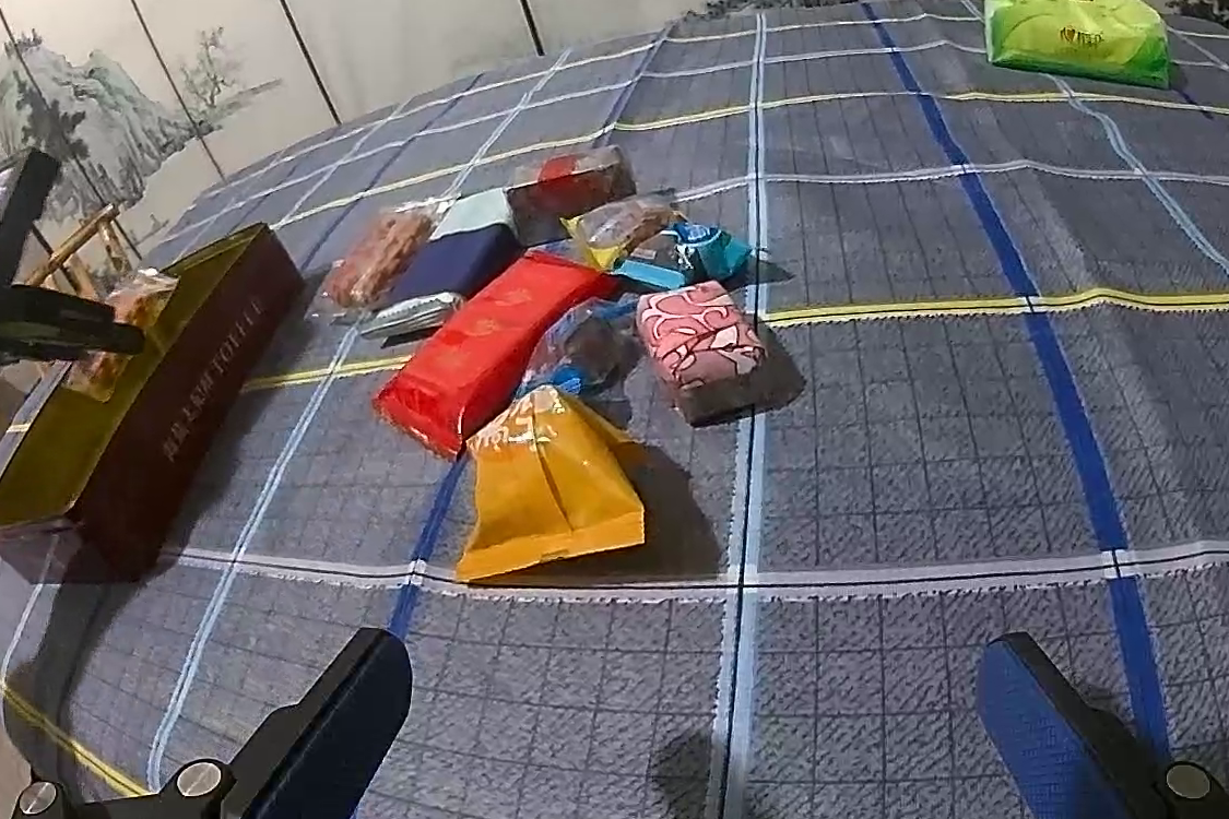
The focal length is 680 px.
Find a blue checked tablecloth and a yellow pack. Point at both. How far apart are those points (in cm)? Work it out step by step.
Blue checked tablecloth: at (1015, 410), depth ≈ 19.5 cm
Yellow pack: at (552, 490), depth ≈ 17.8 cm
Difference in the image plane ≈ 14.1 cm
Depth difference = 19.5 − 17.8 = 1.7 cm
Total distance = √(difference in the image plane² + depth difference²) = √(14.1² + 1.7²) = 14.2 cm
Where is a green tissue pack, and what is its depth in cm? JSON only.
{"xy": [1075, 26], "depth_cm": 33.6}
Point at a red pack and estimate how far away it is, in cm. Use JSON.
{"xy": [492, 341], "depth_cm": 25.6}
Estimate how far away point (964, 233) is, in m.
0.260
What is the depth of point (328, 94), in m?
1.151
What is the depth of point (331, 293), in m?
0.324
